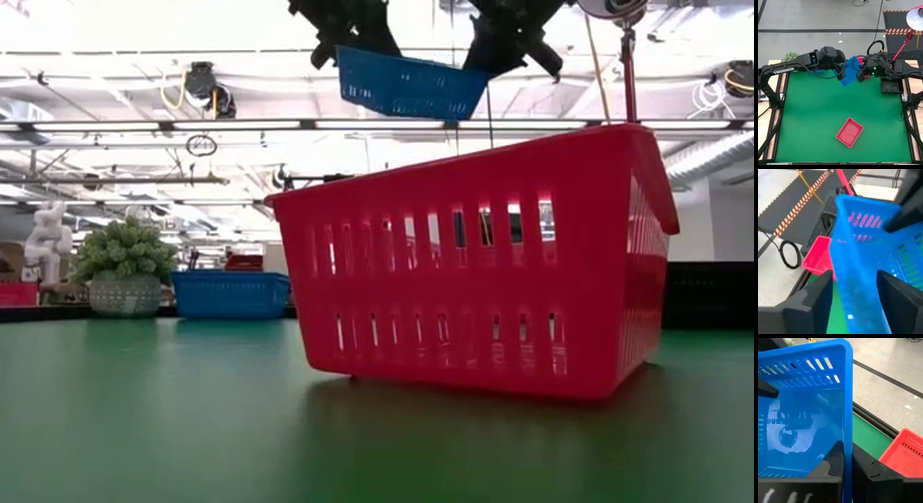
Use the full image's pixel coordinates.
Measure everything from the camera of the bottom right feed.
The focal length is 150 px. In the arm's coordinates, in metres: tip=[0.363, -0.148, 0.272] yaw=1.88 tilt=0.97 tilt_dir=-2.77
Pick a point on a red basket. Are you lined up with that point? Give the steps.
Red basket: at (918, 455)
Going straight down, the gripper lands at: (843, 447)
Error right in the picture ≈ 0.183 m
Error up in the picture ≈ 0.092 m (as if seen from straight overhead; perspective puts the point's pixel below the landing spot)
Picture right, in the arm's axes = (cos(yaw), sin(yaw)) = (cos(1.88), sin(1.88)) = (-0.304, 0.953)
Picture up, in the arm's axes = (-sin(yaw), cos(yaw)) = (-0.953, -0.304)
Move = error right · picture right + error up · picture up = 0.183 · (-0.304, 0.953) + 0.092 · (-0.953, -0.304) = (-0.143, 0.146) m
Goal = tip + move = (0.363, -0.148) + (-0.143, 0.146) = (0.220, -0.002) m
Distance to move = √((-0.143)² + 0.146²) = 0.204 m
Lined up (within 0.02 m)? 0.204 ≥ 0.02, so no
